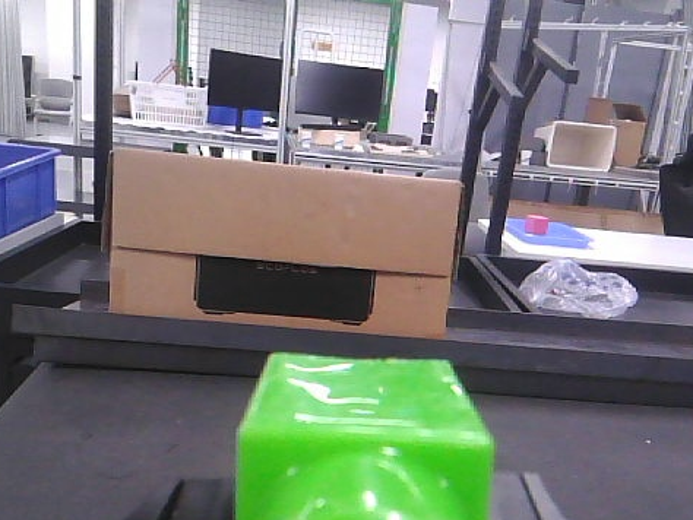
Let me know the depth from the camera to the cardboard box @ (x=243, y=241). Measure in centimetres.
93.1 cm
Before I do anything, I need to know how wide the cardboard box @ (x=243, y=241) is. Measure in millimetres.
209 mm
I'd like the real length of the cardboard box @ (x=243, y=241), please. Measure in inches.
17.2 in
